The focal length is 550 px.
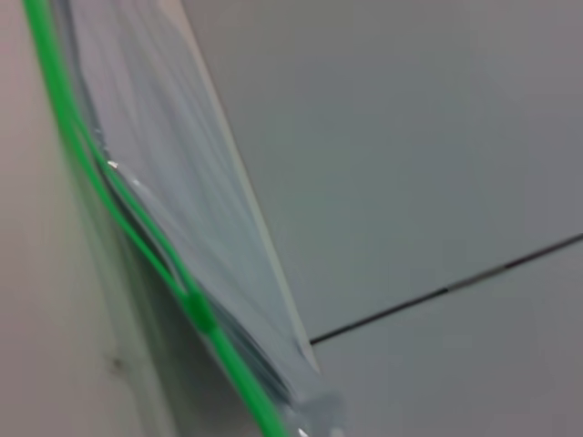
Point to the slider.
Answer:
[199,309]

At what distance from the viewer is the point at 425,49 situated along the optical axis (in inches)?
17.99

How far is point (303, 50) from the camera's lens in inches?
18.64

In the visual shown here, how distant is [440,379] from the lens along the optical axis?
428 millimetres

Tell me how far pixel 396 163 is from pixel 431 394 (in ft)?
0.603

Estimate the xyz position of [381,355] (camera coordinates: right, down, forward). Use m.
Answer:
(0.066, 0.107, 0.436)

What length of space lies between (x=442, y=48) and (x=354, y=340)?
0.248 metres

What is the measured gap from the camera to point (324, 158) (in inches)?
18.16

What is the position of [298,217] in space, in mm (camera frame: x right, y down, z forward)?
(1, -2, 459)

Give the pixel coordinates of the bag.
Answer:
(172, 172)

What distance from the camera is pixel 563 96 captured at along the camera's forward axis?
0.436 m

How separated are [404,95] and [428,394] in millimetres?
240

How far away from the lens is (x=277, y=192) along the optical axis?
18.27 inches

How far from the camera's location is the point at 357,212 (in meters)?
0.452

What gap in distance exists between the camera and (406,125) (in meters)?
0.453

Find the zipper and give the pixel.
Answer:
(109, 197)

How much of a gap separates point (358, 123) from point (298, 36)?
93 mm
